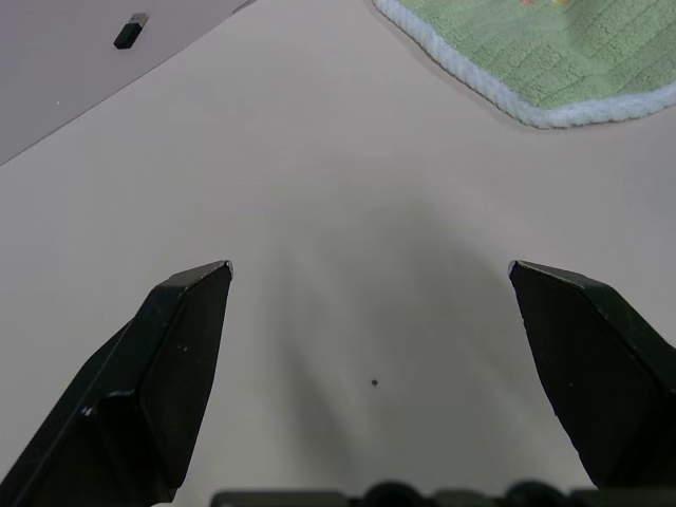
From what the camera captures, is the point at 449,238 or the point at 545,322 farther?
the point at 449,238

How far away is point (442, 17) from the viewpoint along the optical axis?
23.7 centimetres

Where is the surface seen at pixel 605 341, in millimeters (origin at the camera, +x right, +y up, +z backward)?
(44, -14, -68)

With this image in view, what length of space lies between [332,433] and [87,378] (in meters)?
0.110

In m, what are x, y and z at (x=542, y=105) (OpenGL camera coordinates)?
(0.094, 0.069, -0.192)

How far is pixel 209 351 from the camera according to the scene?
8.7 cm

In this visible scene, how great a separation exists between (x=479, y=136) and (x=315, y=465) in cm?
15.8

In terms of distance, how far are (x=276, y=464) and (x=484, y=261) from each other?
0.110 m

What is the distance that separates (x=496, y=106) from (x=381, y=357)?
0.434 feet

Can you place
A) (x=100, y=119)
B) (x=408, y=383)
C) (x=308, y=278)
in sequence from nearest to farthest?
1. (x=408, y=383)
2. (x=308, y=278)
3. (x=100, y=119)

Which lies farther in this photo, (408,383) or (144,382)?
(408,383)

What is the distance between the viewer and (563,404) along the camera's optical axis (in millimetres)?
80

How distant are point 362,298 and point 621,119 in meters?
0.137

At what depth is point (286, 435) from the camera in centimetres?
15.8

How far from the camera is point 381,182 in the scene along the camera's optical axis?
0.650ft

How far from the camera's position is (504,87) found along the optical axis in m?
0.203

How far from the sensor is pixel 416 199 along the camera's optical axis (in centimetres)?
18.8

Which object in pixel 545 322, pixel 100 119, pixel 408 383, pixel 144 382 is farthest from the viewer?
pixel 100 119

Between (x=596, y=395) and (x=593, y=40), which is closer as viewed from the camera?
(x=596, y=395)

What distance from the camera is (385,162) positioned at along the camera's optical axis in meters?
0.203

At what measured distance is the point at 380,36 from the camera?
0.248 m

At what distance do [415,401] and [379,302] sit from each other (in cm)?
4.1

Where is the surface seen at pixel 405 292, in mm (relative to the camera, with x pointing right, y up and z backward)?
(27, -15, -169)
